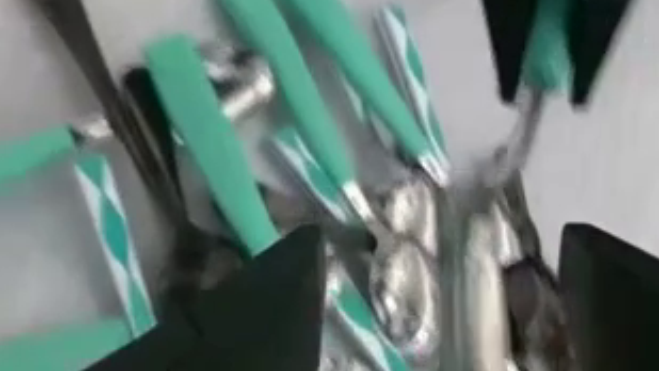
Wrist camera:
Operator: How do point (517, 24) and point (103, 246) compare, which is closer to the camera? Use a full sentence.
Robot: Between point (517, 24) and point (103, 246), the one closer to the camera is point (517, 24).
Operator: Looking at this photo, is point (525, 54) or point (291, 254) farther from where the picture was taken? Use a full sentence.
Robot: Comparing how far point (525, 54) and point (291, 254) are from the camera, the farther is point (525, 54).
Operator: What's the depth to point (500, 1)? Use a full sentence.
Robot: Point (500, 1) appears at a camera distance of 13.7 cm.
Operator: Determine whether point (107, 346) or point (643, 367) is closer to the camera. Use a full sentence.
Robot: Looking at point (107, 346) and point (643, 367), what sits nearer the lens is point (643, 367).
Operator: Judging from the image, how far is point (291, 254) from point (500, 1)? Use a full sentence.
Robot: Measured point to point, point (291, 254) and point (500, 1) are 7.6 cm apart.
